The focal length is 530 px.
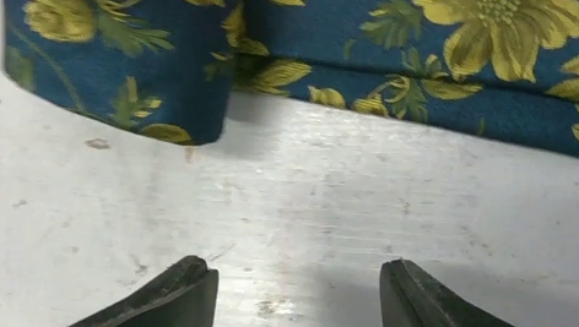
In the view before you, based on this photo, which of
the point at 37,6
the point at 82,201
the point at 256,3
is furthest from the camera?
the point at 82,201

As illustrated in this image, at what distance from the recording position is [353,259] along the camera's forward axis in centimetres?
18.6

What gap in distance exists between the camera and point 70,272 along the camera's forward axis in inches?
8.87

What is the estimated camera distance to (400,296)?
119mm

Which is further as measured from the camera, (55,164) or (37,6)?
(55,164)

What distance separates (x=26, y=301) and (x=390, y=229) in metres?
0.16

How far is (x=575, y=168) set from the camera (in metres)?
0.16

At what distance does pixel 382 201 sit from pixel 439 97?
0.04 m

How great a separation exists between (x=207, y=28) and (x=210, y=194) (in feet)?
0.23

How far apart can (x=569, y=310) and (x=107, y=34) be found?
16.4cm

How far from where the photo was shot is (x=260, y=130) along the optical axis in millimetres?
198

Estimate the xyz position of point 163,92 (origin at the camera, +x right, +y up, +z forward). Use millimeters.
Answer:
(-37, 21, 162)

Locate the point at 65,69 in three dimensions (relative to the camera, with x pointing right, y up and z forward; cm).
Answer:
(-6.8, 2.9, 16.6)

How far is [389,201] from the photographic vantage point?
0.18 meters

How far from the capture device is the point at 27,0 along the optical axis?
16.4 centimetres

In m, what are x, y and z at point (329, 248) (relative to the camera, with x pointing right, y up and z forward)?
(0.014, -0.030, 0.189)

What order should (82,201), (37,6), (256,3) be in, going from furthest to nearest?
1. (82,201)
2. (256,3)
3. (37,6)

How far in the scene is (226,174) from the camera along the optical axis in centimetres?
20.2

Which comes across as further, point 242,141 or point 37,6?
point 242,141

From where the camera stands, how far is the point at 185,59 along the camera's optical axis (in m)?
0.16

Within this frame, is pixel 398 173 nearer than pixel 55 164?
Yes

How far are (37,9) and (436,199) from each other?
138 millimetres
